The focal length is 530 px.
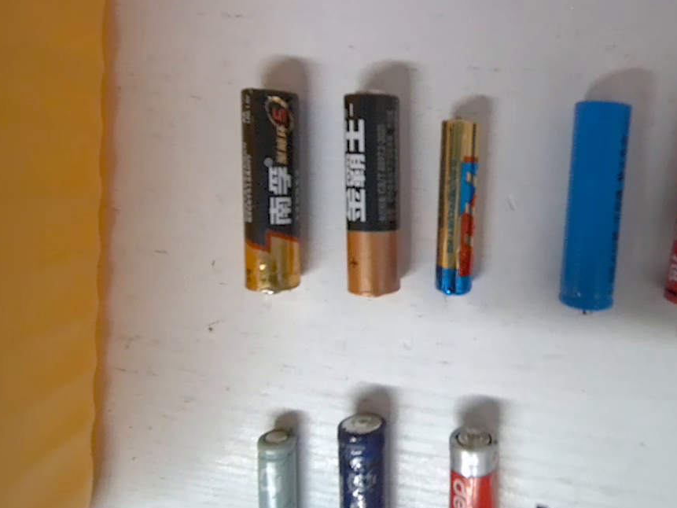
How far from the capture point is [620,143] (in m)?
0.113

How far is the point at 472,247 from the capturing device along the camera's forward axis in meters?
0.133

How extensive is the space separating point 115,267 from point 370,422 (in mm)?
84

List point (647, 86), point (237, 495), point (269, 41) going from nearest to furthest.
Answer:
point (647, 86)
point (269, 41)
point (237, 495)

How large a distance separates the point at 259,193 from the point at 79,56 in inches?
2.06

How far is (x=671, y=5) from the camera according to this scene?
11.5 centimetres

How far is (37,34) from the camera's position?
13.2 centimetres

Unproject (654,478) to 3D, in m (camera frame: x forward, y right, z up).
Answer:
(0.132, 0.088, -0.059)

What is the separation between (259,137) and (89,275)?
61 millimetres

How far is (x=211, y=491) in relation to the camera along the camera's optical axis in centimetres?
17.5

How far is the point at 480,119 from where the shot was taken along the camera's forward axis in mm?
134

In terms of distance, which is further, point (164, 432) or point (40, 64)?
point (164, 432)

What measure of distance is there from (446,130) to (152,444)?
124 mm

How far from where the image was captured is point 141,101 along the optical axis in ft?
0.531

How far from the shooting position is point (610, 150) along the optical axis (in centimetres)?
11.3

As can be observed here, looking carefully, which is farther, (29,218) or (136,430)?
(136,430)

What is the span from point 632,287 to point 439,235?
5.3 cm

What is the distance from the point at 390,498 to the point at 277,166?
0.094 meters

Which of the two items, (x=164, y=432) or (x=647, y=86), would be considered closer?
(x=647, y=86)

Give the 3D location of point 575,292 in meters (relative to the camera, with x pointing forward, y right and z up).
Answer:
(0.122, 0.059, -0.009)

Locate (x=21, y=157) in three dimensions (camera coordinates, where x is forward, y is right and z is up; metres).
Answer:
(0.132, -0.064, 0.019)

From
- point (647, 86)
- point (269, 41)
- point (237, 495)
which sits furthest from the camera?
point (237, 495)

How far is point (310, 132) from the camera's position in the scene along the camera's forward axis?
0.148 metres
